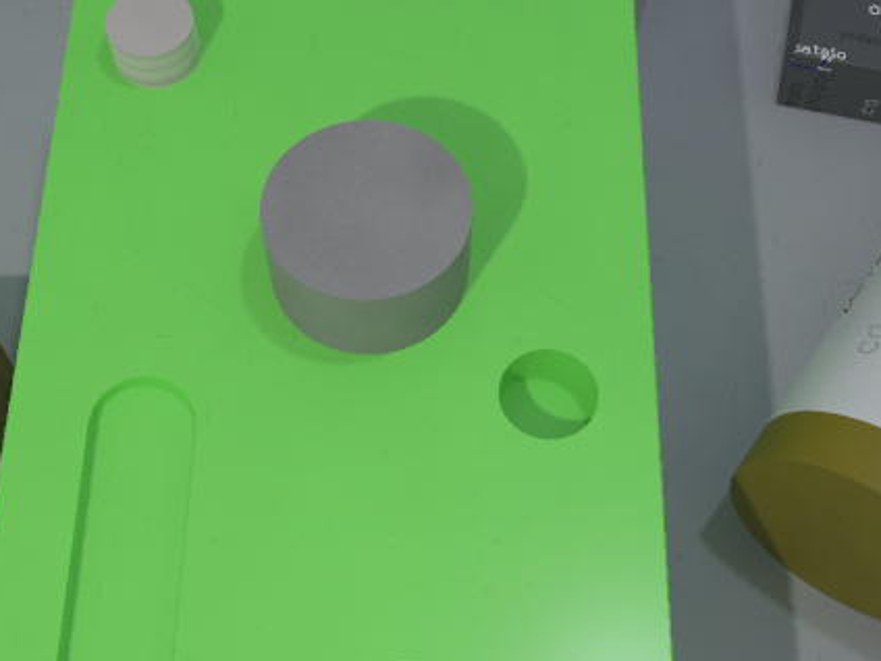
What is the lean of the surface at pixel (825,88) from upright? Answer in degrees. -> about 0 degrees
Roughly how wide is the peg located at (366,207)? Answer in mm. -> about 45 mm
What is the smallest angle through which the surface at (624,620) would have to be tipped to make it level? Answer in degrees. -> about 0 degrees
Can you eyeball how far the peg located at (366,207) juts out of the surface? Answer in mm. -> about 24 mm
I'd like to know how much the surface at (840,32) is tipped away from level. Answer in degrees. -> about 0 degrees
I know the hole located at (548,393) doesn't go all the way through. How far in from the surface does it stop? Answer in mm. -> about 13 mm
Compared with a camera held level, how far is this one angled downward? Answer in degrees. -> about 62 degrees
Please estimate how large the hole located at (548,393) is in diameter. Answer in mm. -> about 22 mm
